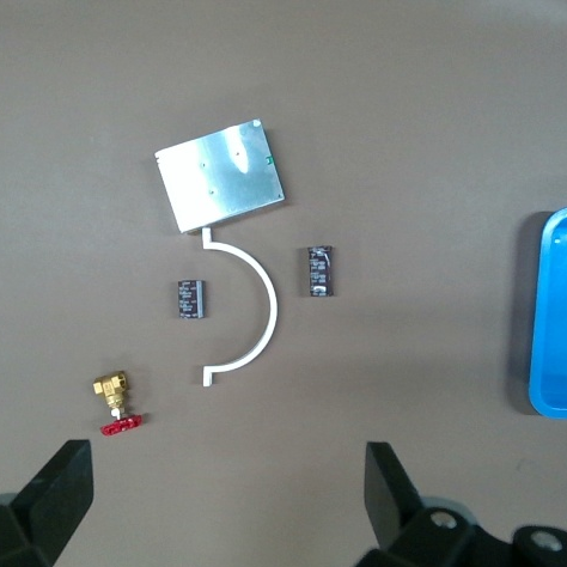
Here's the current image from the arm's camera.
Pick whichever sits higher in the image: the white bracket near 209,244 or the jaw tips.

The white bracket near 209,244

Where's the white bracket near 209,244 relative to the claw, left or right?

Left

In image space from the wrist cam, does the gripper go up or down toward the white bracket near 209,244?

Up

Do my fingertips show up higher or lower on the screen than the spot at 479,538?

Higher

